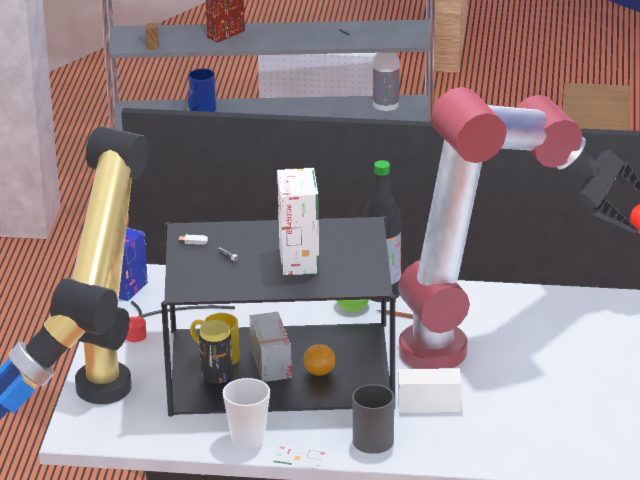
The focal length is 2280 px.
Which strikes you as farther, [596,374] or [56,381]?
[56,381]

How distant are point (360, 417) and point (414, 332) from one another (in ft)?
1.052

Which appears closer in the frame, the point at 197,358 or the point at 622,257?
the point at 197,358

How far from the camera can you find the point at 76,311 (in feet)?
12.827

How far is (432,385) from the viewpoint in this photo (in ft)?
13.971

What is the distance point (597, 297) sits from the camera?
4617mm

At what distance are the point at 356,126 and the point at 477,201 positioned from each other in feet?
1.017

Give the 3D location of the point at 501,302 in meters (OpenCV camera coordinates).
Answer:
(0.367, 0.126, 4.607)

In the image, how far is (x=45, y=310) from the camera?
6005 mm

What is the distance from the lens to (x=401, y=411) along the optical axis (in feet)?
14.076

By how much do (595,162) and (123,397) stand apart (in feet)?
3.352

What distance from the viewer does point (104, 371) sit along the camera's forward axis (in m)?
4.311

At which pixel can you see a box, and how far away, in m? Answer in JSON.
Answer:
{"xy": [298, 221], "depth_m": 4.176}

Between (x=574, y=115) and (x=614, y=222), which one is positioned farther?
(x=574, y=115)

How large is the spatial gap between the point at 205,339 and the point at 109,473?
1.184 meters

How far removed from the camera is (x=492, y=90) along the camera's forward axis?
276.10 inches

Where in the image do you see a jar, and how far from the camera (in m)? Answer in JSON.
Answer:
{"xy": [215, 352], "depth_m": 4.321}

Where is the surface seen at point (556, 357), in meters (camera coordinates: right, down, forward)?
(0.461, 0.229, 4.439)

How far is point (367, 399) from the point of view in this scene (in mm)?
4209
